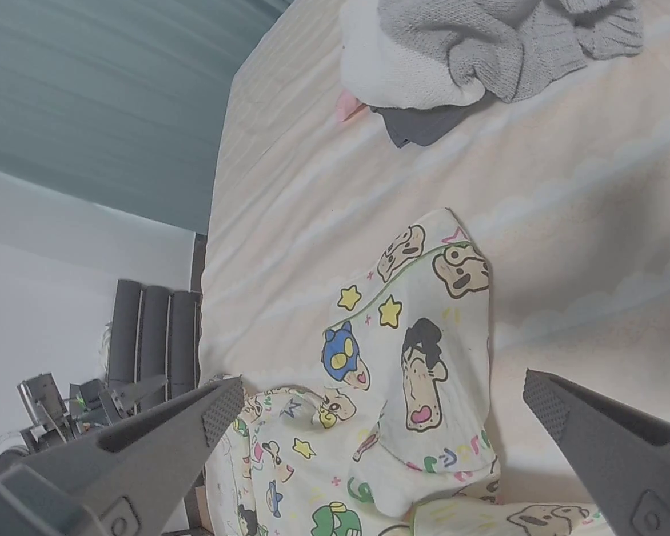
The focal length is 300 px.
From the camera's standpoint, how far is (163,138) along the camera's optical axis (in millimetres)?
1395

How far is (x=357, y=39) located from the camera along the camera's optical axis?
199 millimetres

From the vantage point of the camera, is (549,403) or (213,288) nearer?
(549,403)

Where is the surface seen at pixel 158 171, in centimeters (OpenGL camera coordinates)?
(-105.9, 53.7, -157.9)

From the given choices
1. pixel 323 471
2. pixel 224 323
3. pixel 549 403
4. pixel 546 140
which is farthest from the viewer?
pixel 224 323

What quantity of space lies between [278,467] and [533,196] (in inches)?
13.00

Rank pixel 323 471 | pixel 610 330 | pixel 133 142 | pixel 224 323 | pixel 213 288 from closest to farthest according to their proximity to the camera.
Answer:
pixel 610 330 < pixel 323 471 < pixel 224 323 < pixel 213 288 < pixel 133 142

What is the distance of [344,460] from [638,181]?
0.291m

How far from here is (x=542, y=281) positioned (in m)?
0.148

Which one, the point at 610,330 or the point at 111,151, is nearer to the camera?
the point at 610,330

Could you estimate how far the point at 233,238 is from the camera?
0.531 m

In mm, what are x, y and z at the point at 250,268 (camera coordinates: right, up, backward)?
(-128, -2, -448)

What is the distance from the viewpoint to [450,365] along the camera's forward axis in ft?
0.499

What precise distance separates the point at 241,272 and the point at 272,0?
42.73 inches

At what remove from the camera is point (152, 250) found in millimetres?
1867

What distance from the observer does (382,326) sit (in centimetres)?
21.0

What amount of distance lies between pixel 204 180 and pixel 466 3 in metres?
1.878

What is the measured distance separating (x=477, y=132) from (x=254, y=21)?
4.072ft

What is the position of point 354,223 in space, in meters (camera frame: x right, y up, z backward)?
(0.018, 0.043, -0.284)

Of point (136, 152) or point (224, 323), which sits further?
point (136, 152)

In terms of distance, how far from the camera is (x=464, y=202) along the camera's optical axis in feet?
0.653

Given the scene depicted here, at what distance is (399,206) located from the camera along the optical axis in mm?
245

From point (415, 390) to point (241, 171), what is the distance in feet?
1.836
